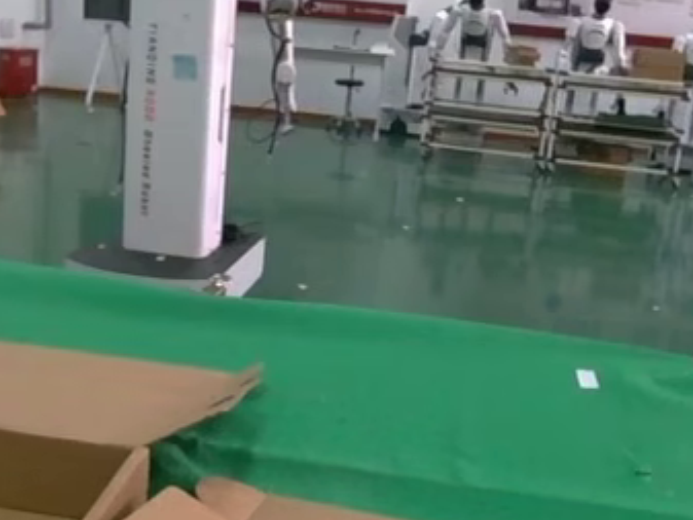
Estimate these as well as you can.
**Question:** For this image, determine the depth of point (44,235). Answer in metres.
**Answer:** 3.71 metres

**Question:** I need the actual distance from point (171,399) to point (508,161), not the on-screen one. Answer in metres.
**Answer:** 5.69 metres

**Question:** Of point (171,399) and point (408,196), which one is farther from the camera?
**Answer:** point (408,196)

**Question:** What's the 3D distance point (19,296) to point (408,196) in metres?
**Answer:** 4.22 metres

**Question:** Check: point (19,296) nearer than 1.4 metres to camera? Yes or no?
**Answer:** yes

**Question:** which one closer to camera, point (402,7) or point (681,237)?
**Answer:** point (681,237)

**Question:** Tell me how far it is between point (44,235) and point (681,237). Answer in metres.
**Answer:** 3.36 metres

